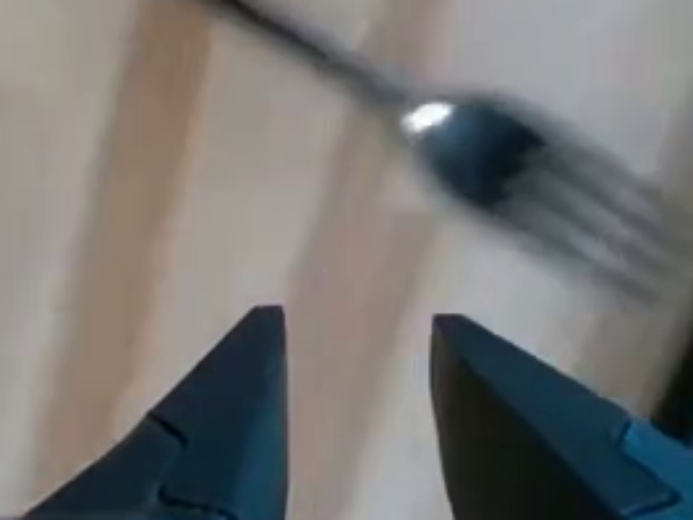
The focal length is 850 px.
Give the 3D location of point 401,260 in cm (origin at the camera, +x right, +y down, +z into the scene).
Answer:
(1.1, 0.0, 17.8)

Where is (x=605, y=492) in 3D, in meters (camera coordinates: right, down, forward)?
(0.019, 0.017, 0.064)

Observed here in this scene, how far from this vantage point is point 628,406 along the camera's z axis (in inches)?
8.17

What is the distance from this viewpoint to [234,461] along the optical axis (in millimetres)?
66

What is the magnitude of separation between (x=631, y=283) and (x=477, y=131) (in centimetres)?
5.3

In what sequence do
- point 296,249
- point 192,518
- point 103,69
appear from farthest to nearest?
point 296,249 → point 103,69 → point 192,518

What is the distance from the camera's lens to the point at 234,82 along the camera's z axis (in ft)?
0.511

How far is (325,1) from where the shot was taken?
0.154 metres

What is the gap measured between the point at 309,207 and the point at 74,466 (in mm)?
75

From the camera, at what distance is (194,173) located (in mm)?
161

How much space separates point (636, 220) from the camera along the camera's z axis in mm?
188

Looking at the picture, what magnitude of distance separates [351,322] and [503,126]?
0.051m

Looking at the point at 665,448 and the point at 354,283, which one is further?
the point at 354,283

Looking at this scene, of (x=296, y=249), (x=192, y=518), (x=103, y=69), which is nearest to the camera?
(x=192, y=518)

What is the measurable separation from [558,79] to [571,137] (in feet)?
0.042

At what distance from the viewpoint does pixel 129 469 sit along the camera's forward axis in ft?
0.211

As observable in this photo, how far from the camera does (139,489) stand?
6.1cm

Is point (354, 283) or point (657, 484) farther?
point (354, 283)

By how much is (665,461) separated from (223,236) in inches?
4.40

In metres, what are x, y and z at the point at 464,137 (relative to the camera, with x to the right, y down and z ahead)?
(0.023, -0.025, 0.171)

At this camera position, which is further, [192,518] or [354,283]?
[354,283]

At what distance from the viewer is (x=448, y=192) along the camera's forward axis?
175 millimetres

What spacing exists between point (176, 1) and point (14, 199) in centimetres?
4.8
